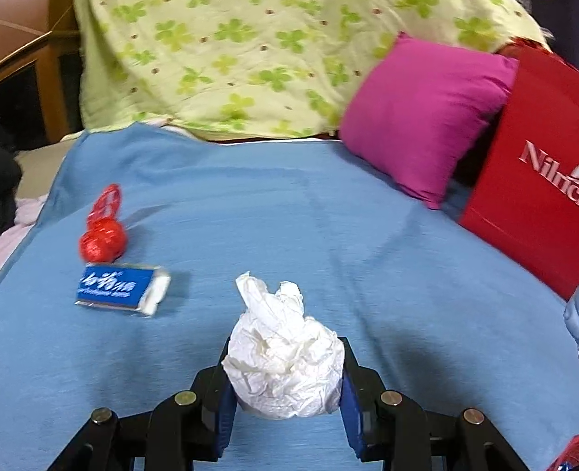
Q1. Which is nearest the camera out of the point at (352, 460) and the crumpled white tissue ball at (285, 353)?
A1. the crumpled white tissue ball at (285, 353)

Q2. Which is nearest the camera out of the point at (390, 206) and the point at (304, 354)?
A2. the point at (304, 354)

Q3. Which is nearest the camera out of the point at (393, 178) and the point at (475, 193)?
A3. the point at (475, 193)

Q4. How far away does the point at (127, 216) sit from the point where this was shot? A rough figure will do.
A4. 0.39 m

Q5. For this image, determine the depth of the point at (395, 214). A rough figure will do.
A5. 0.41 m

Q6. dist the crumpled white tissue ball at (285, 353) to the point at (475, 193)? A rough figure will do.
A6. 0.43 m

